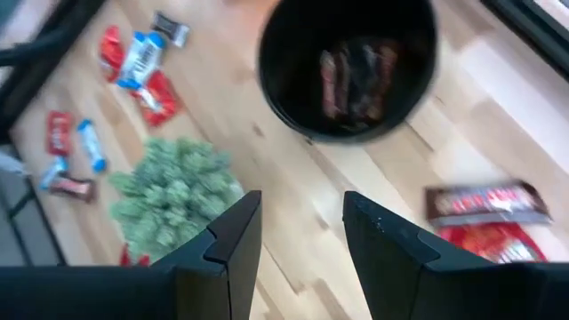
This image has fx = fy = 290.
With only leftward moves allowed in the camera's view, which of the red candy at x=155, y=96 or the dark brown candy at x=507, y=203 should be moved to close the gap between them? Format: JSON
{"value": "the dark brown candy"}
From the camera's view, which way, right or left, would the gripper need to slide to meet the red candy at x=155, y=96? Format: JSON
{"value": "left"}
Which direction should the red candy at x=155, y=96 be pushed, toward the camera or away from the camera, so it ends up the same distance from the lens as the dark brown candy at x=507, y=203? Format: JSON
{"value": "toward the camera"}
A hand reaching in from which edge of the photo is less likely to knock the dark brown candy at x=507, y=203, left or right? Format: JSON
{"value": "left"}
